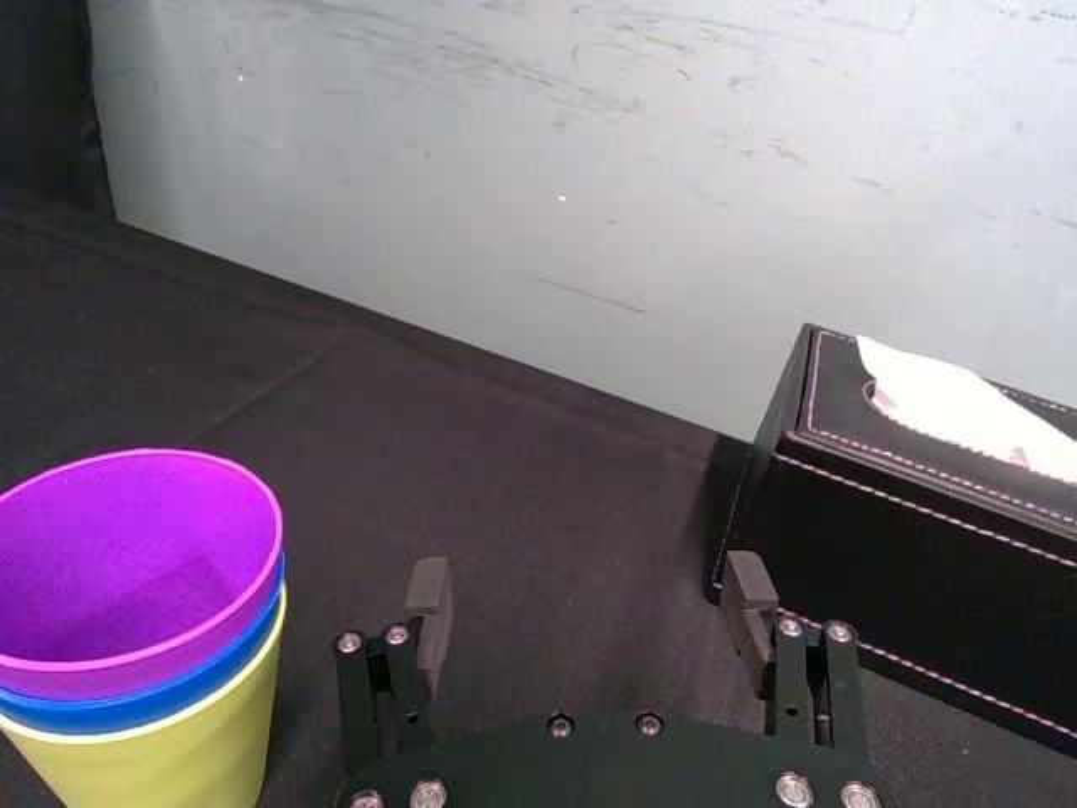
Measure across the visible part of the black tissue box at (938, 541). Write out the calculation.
True size ≈ 10.1 cm
Edges: (882, 671), (977, 454)
Size in pixels = √((977 − 882)² + (671 − 454)²) = 237 px
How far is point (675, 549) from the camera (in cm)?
33.0
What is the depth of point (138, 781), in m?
0.143
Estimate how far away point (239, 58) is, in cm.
73.2
